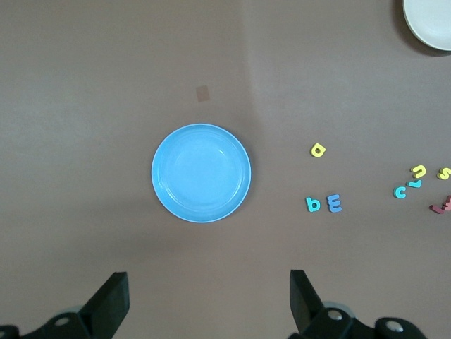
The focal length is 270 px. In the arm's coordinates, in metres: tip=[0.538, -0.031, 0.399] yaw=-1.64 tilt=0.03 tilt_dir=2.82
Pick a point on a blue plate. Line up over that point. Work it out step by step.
Blue plate: pixel (201, 164)
Going straight down, the gripper lands at: (224, 179)
Error right in the picture: about -0.047 m
Error up in the picture: about 0.032 m
Picture right, in the arm's axes = (cos(yaw), sin(yaw)) = (cos(-1.64), sin(-1.64)) = (-0.069, -0.998)
Picture up, in the arm's axes = (-sin(yaw), cos(yaw)) = (0.998, -0.069)
Move = error right * picture right + error up * picture up = -0.047 * (-0.069, -0.998) + 0.032 * (0.998, -0.069) = (0.035, 0.045) m
Goal = tip + move = (0.538, -0.031) + (0.035, 0.045) = (0.573, 0.014) m
Length of the move = sqrt(0.035^2 + 0.045^2) = 0.057 m
Lined up already (within 0.02 m)? 0.057 >= 0.02, so no
